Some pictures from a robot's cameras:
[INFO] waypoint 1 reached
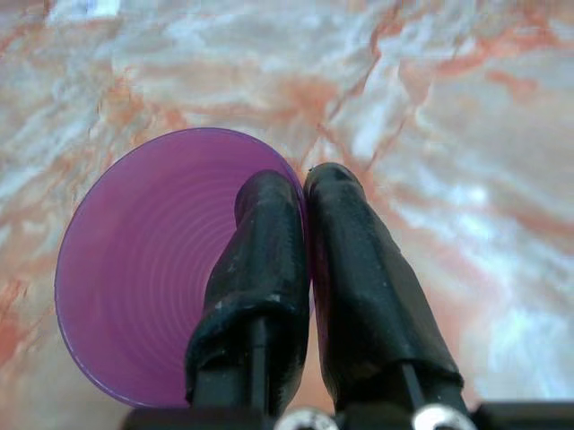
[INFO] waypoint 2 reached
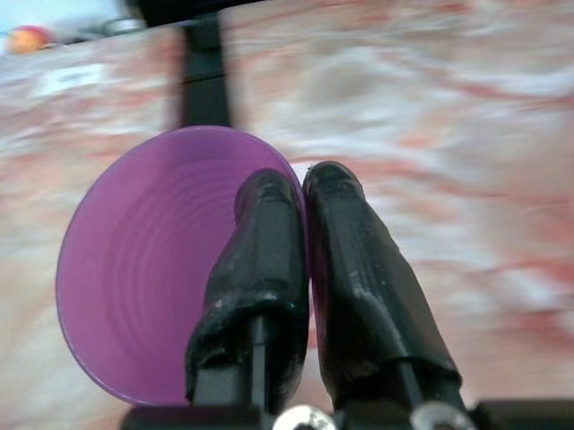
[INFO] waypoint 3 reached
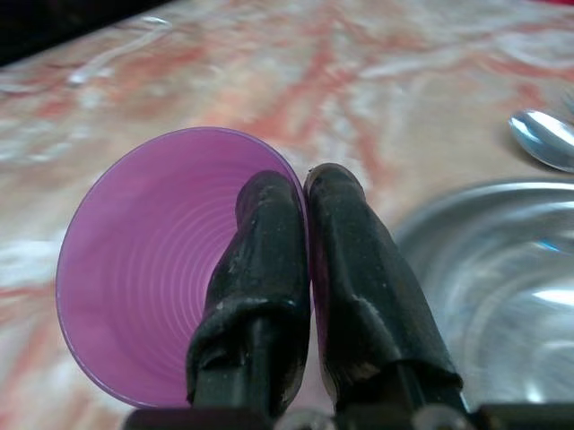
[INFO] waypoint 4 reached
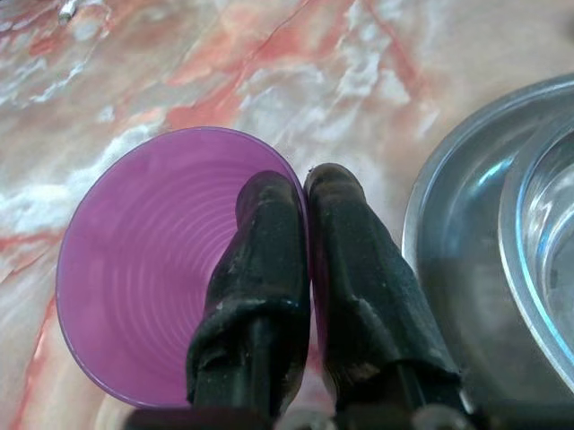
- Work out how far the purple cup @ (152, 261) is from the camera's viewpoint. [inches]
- About 4.9 inches.
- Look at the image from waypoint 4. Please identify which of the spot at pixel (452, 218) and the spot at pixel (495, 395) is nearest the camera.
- That's the spot at pixel (495, 395).
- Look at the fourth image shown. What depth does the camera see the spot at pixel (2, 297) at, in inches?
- 8.4 inches.
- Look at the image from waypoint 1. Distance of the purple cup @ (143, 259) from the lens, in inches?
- About 4.7 inches from the camera.
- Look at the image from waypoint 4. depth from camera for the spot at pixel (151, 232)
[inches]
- 5.0 inches.
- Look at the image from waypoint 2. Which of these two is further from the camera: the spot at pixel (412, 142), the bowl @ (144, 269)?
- I'd go with the spot at pixel (412, 142).
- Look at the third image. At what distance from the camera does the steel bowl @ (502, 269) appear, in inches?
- Its depth is about 7.0 inches.
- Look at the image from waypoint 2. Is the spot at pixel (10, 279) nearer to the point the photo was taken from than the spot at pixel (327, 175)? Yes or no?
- no
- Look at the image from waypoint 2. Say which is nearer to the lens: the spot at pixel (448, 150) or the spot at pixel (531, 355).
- The spot at pixel (531, 355) is the nearer one.
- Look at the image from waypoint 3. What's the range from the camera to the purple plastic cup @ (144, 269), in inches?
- It's roughly 4.8 inches from the lens.
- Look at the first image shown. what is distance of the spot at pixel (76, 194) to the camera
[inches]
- Close to 10.3 inches.
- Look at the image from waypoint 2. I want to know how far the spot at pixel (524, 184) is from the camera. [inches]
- Around 9.7 inches.
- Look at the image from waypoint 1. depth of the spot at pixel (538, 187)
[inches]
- Looks like 8.3 inches.
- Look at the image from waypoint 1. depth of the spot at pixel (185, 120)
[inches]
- The camera is 12.0 inches from the spot at pixel (185, 120).
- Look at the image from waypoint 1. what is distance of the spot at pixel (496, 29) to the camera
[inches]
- 13.1 inches from the camera.
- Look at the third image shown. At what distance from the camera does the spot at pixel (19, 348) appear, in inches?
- Roughly 8.4 inches.
